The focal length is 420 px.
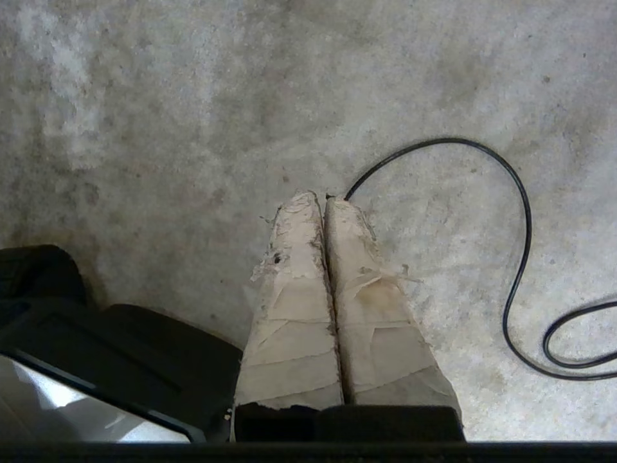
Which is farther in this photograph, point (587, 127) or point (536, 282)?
point (536, 282)

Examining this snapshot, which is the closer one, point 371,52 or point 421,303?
point 371,52

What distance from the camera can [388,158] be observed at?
474mm

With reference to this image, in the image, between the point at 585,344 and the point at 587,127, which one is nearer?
the point at 587,127

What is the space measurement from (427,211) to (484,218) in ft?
0.228

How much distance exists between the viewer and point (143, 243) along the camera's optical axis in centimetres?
50.3

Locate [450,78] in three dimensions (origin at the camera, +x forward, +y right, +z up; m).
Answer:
(0.448, 0.150, 0.163)

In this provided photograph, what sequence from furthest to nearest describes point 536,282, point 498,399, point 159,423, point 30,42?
1. point 498,399
2. point 536,282
3. point 30,42
4. point 159,423

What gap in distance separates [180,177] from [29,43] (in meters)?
0.212

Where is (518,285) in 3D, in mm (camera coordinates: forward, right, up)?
(537, 266, -69)

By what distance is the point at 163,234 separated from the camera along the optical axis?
1.640 ft

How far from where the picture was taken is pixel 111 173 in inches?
18.63

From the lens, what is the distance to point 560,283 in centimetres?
53.8

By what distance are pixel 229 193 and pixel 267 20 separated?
191 mm

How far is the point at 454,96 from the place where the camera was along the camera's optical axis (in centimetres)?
45.4

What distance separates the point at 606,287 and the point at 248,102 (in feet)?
1.655

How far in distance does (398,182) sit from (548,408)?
16.73 inches

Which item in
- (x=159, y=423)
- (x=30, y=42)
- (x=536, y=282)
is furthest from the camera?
(x=536, y=282)

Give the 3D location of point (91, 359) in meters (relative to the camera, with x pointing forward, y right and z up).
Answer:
(0.306, -0.167, -0.098)

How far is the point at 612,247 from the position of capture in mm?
523

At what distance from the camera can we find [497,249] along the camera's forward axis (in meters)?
0.516

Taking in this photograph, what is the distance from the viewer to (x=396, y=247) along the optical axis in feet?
1.679

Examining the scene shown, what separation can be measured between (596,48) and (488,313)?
0.323 m
